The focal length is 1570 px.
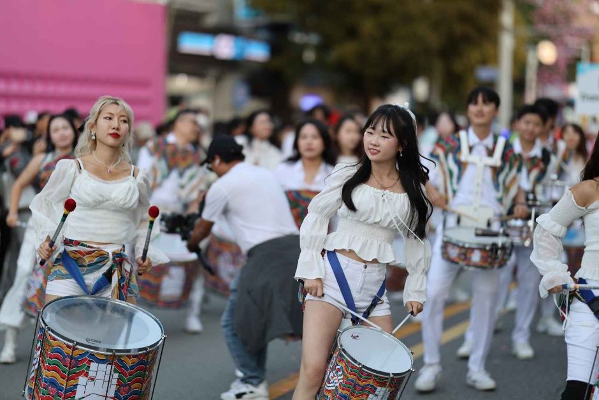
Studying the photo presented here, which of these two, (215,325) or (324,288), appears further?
(215,325)

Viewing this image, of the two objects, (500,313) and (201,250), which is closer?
(201,250)

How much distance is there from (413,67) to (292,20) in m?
6.20

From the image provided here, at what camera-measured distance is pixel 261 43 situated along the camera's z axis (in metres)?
57.7

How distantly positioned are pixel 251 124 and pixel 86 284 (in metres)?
10.9

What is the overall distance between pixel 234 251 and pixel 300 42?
4122 centimetres

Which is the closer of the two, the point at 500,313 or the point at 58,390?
the point at 58,390

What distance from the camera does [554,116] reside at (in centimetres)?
1551

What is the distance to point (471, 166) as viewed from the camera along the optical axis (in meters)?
12.0

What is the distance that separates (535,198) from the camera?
468 inches

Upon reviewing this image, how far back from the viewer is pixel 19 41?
89.5 ft

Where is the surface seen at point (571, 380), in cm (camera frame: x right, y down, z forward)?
(139, 92, 802)

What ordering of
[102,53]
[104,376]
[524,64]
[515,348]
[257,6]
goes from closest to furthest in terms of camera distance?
[104,376] → [515,348] → [102,53] → [257,6] → [524,64]

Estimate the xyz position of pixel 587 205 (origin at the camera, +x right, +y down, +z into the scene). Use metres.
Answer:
(1.53, 0.03, 8.32)

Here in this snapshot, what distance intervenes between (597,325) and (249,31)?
167ft

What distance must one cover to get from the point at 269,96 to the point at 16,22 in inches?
1301

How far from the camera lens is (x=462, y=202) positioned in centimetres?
1212

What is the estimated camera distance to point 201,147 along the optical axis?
1701cm

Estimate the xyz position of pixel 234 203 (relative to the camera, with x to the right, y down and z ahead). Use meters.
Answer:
(-0.45, 0.02, 10.76)

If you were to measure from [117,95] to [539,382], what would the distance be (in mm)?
18964

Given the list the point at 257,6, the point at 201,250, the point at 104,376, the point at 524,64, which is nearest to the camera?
the point at 104,376

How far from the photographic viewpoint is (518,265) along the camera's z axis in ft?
46.5

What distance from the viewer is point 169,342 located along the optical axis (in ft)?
46.8
